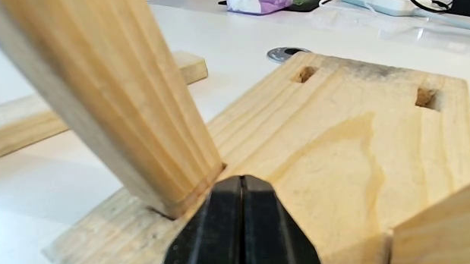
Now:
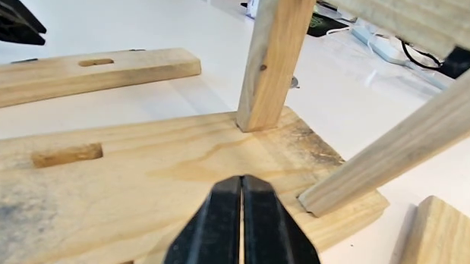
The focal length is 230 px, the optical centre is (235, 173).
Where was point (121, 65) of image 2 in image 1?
hidden
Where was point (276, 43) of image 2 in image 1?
out of view
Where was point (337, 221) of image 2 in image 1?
out of view
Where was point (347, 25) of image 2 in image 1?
out of view
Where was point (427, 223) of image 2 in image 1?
out of view
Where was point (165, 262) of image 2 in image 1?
on the gripper
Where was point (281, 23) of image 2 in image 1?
out of view
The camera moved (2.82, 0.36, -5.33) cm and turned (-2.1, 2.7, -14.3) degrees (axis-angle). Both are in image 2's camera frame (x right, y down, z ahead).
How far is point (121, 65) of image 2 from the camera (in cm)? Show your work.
In image 1: hidden, so can't triangulate
Depth by eye ≈ 23.6 cm
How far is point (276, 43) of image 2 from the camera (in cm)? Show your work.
In image 1: out of view, so can't triangulate
Depth by eye ≈ 15.6 cm
